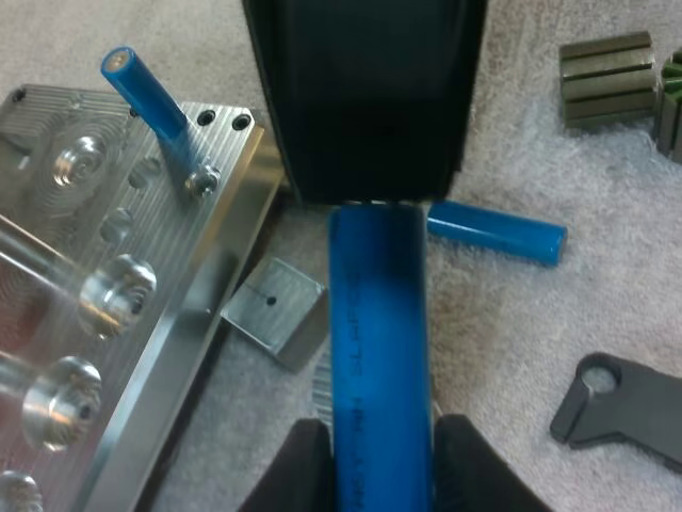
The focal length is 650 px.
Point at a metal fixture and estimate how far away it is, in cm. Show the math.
Position in the image: (607, 74)
Opposite edges: (600, 39), (615, 121)
Size in the image = √((615 − 600)² + (121 − 39)²) = 83 px
True size ≈ 3.9 cm
Depth = focal length × true size ÷ size in the image = 650 × 3.9 ÷ 83 = 30.5 cm
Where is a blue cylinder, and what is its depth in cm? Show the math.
Position in the image: (377, 240)
Opposite edges: (332, 360), (427, 357)
Size in the image = √((427 − 332)² + (360 − 357)²) = 95 px
True size ≈ 1.4 cm
Depth = focal length × true size ÷ size in the image = 650 × 1.4 ÷ 95 = 9.6 cm
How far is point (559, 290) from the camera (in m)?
0.299
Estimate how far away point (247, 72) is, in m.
0.427
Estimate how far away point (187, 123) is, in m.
0.338
